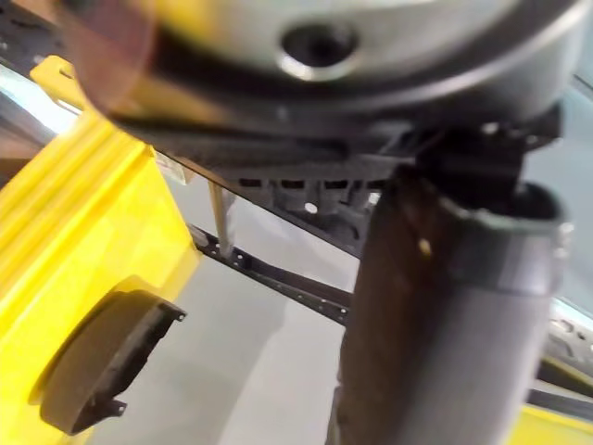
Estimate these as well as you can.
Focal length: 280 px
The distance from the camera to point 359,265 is 6.4cm.
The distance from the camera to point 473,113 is 4.3cm.
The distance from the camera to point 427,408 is 5.1cm.
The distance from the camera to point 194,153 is 6.1cm.
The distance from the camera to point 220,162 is 6.6cm.
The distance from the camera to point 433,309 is 4.5cm.
